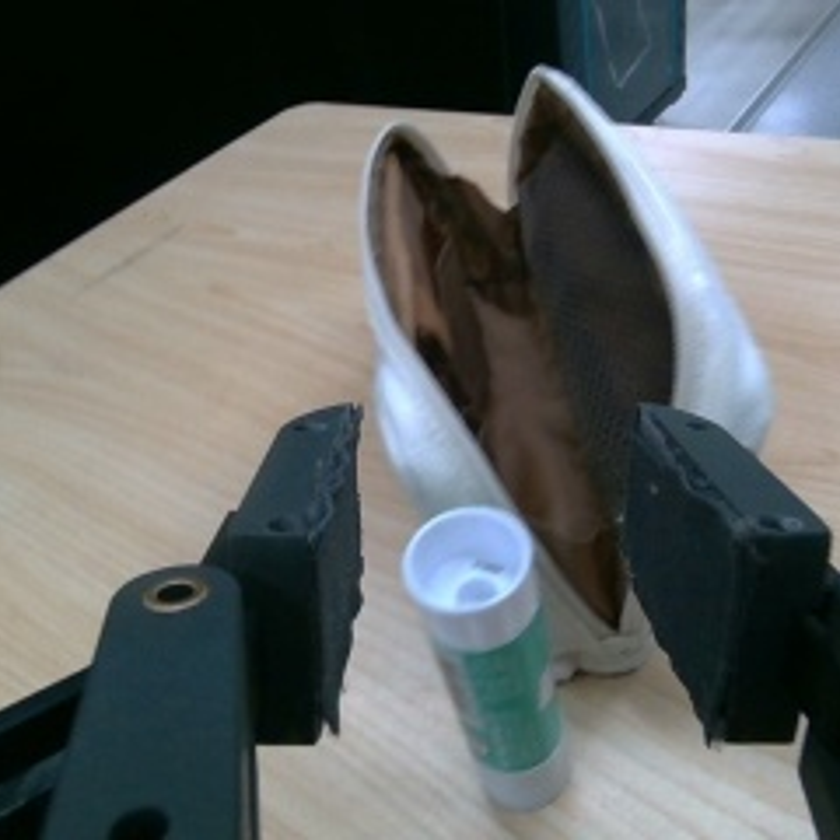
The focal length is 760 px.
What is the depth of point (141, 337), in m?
0.42
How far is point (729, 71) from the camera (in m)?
2.10
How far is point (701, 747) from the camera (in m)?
0.20
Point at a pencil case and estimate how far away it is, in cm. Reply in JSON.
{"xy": [554, 316], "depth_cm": 27.0}
